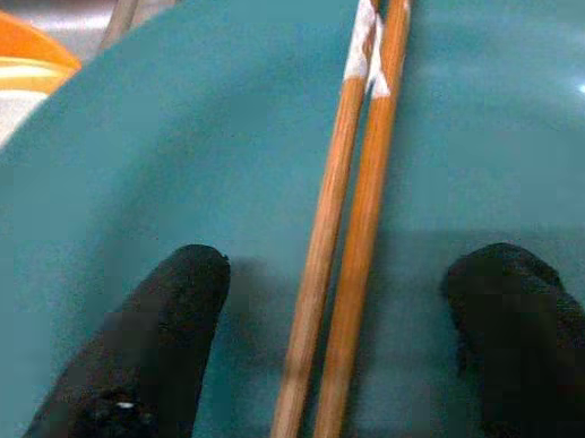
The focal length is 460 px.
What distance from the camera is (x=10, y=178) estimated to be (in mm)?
107

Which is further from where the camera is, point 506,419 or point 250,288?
point 250,288

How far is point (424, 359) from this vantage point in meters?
0.097

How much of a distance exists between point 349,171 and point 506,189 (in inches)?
1.65

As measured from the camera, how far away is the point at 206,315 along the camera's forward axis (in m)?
0.082

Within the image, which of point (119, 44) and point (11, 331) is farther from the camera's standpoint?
point (119, 44)

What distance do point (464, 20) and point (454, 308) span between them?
0.288 ft

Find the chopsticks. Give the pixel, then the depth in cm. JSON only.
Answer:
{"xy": [369, 186], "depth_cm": 10.5}

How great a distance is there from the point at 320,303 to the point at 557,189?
0.069 m

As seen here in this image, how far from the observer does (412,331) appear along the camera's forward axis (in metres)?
0.100

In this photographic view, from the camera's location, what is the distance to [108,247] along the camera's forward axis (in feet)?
0.358

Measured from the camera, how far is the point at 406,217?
4.46 inches

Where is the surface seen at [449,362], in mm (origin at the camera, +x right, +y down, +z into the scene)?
(33, 31, 96)

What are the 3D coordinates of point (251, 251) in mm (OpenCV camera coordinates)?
(-10, 8, 113)

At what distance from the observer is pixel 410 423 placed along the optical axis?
91 millimetres

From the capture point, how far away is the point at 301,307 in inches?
3.80

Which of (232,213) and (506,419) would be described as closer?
(506,419)
